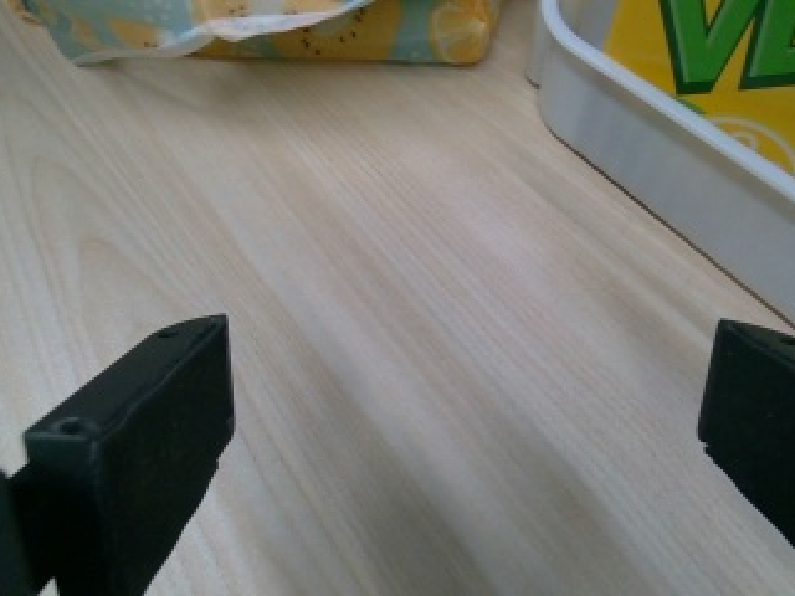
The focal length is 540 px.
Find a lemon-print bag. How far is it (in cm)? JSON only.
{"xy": [103, 31], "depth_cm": 16.2}
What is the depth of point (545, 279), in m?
0.153
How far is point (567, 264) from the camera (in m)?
0.155
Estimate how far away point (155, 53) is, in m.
0.160
